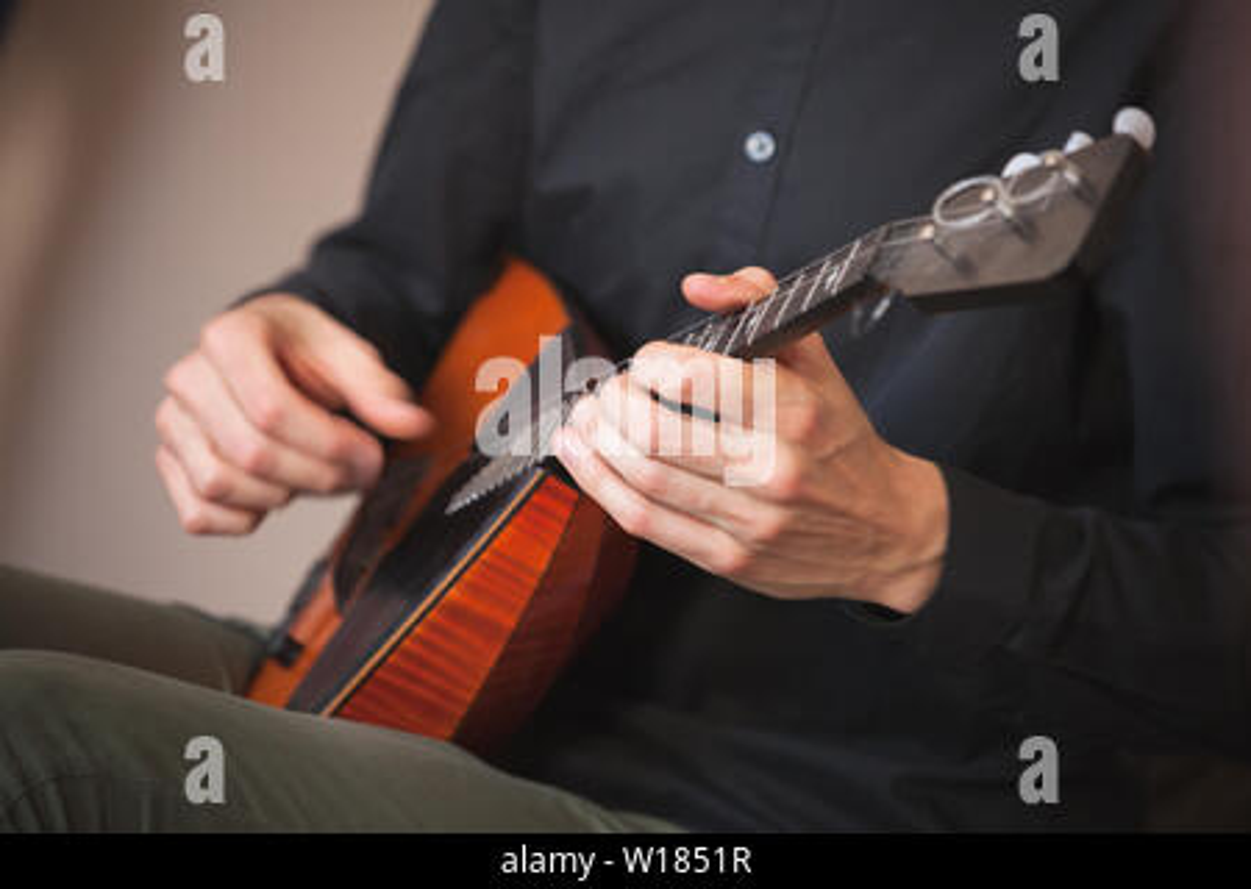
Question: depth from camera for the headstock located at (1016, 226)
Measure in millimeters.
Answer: It's 623 millimeters away.

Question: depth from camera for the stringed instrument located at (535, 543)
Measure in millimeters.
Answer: It's 820 millimeters away.

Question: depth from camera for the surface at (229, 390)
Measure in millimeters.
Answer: It's 957 millimeters away.

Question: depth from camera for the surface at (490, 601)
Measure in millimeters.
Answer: It's 832 millimeters away.

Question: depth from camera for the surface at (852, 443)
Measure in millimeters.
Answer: It's 703 millimeters away.

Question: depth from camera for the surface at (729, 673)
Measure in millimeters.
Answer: It's 900 millimeters away.

